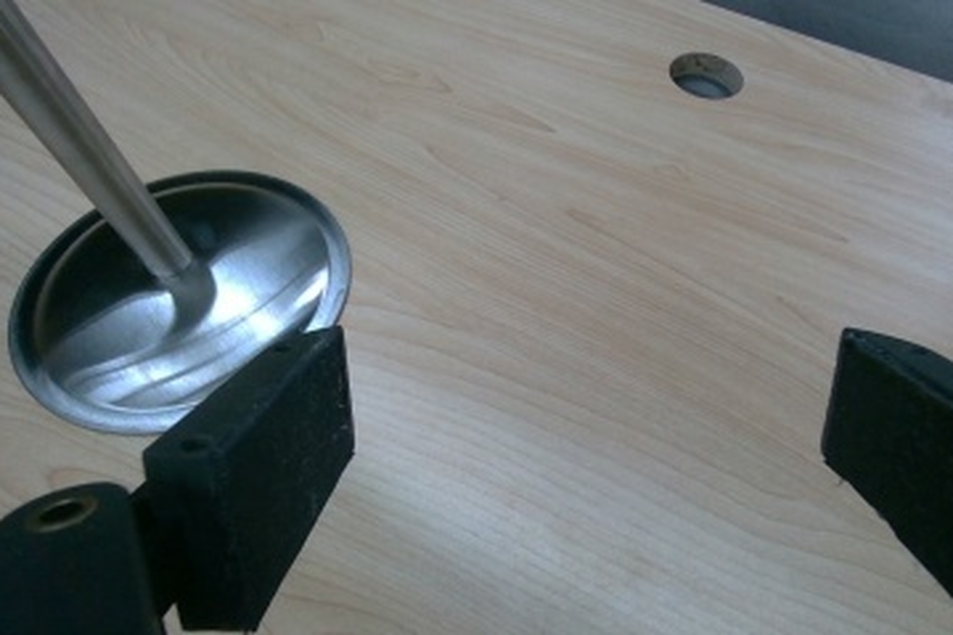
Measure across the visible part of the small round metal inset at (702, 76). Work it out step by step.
Actual span ≈ 4.9 cm
Edge pixels: (671, 76), (742, 76)
Apparent span = 742 − 671 = 71 px
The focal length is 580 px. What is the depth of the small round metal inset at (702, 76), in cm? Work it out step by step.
Depth = focal length × actual span / apparent span = 580 × 4.9 / 71 = 40.0 cm
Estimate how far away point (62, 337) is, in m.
0.249
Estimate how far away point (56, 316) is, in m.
0.254
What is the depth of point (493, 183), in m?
0.316
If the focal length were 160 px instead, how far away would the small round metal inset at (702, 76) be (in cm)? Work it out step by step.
Depth = focal length × actual span / apparent span = 160 × 4.9 / 71 = 11.0 cm
